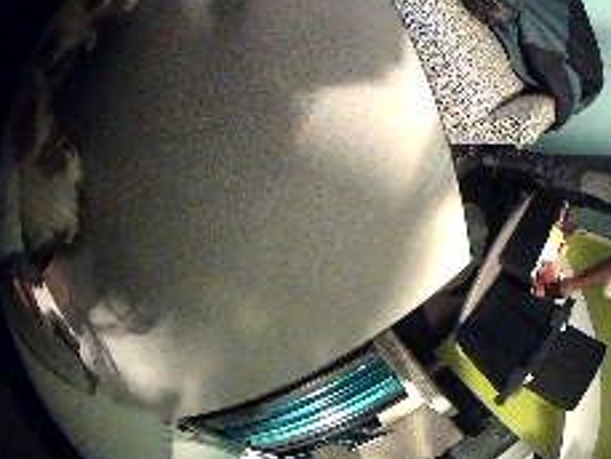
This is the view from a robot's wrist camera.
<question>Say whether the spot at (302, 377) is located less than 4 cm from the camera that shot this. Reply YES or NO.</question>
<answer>NO</answer>
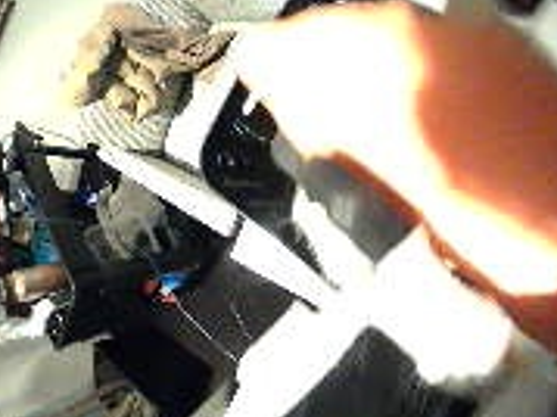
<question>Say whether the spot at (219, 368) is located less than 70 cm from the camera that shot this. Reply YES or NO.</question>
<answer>NO</answer>
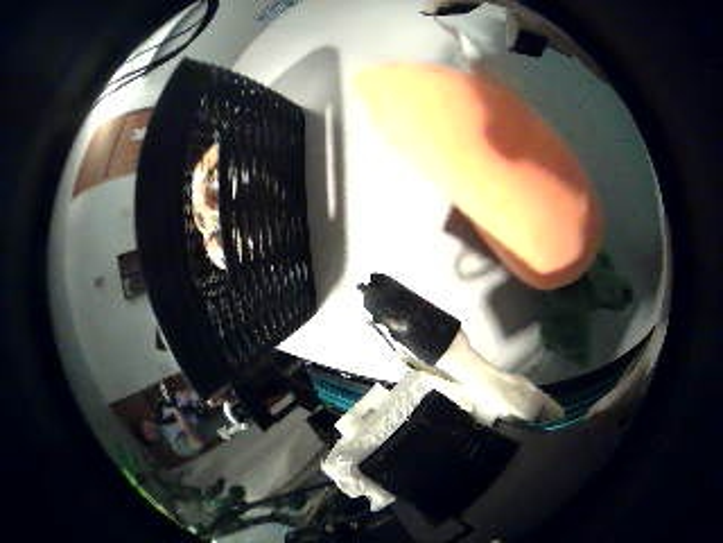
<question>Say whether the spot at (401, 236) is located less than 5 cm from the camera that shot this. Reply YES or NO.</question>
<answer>NO</answer>
